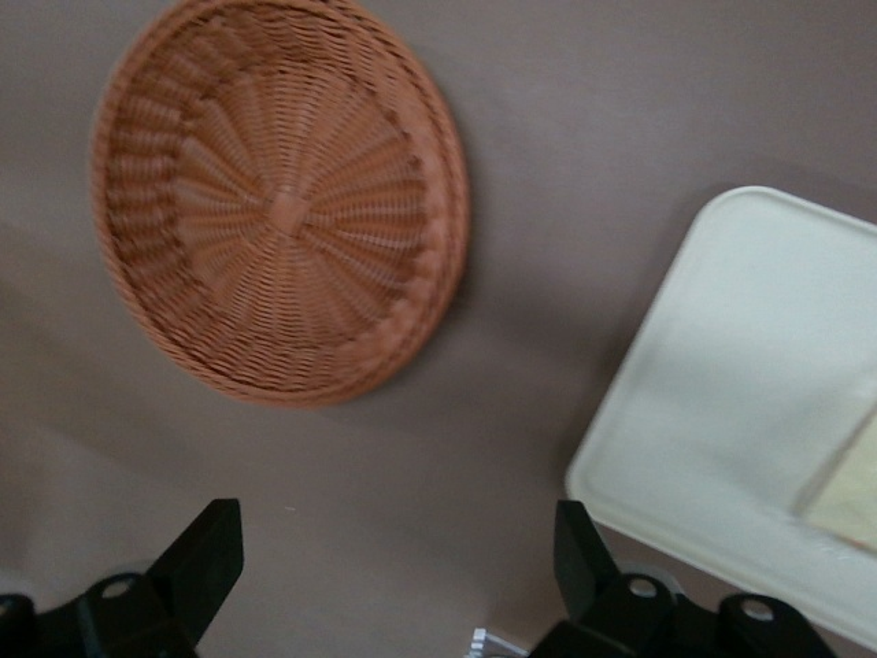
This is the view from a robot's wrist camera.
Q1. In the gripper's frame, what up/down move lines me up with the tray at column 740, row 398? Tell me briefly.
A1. It's 2.7 cm down in the gripper's frame.

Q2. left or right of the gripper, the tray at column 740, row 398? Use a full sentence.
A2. To grasp the tray at column 740, row 398, the jaws have to slide right.

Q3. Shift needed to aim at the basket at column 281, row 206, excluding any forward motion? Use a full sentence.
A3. Along its own axes, the gripper should go toward the basket at column 281, row 206 by 11.3 cm left and 11.0 cm up.

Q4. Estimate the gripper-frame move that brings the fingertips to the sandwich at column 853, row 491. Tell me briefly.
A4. Shift 30.4 cm right, 9.1 cm down and 19.6 cm forward.

